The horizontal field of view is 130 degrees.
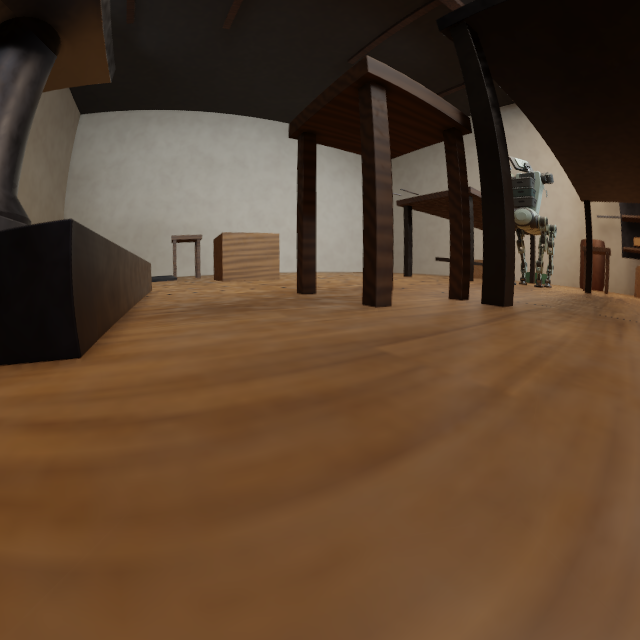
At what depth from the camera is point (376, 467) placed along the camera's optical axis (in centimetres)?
8.6

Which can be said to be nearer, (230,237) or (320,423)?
(320,423)

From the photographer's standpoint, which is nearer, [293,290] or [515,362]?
[515,362]

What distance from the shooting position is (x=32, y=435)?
2.87 inches

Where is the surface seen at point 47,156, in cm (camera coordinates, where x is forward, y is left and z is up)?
(281.0, 504.2, 302.5)

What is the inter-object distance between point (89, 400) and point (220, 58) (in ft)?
20.23

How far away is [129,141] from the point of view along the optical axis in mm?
4594

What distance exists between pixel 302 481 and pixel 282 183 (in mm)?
7632

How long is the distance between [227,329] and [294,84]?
21.895ft

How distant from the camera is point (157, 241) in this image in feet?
17.98

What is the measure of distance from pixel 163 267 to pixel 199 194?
1.90 metres

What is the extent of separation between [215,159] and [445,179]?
5.86 metres

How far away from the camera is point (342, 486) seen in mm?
78

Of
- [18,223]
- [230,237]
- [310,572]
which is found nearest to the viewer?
[310,572]

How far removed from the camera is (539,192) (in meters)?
1.88

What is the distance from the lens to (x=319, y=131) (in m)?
0.64

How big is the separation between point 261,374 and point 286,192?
750.9 cm

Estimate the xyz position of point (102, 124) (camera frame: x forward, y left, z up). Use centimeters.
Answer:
(410.1, 514.1, 462.1)

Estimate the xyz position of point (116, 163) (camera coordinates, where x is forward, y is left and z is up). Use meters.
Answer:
(4.575, 4.654, 3.579)

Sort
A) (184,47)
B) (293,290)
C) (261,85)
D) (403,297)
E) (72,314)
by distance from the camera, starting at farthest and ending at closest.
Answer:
1. (261,85)
2. (184,47)
3. (293,290)
4. (403,297)
5. (72,314)

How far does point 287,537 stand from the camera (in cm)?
5.7

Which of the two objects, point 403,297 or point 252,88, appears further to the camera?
point 252,88

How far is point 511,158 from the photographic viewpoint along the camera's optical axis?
2044mm
